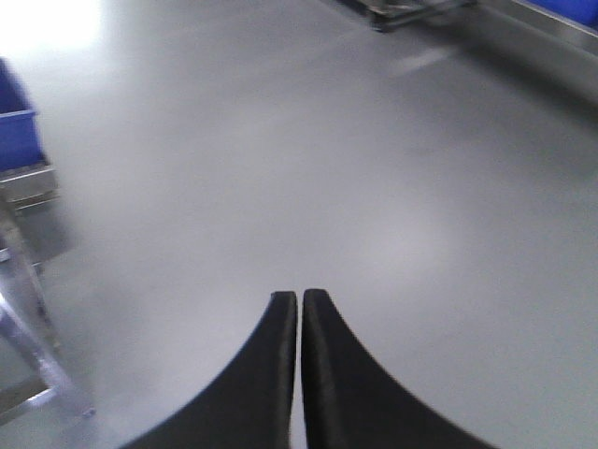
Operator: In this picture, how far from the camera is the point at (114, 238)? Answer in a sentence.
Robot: The camera is separated from the point at (114, 238) by 1.38 m.
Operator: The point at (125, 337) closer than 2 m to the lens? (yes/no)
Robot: Yes.
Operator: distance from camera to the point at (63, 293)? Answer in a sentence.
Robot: The camera sees the point at (63, 293) at a depth of 1.25 m.
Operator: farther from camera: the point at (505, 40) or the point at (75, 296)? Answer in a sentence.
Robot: Seen from the camera, of the point at (505, 40) and the point at (75, 296) the further one is the point at (505, 40).
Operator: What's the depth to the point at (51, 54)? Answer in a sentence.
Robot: The distance from the camera to the point at (51, 54) is 2.10 m.
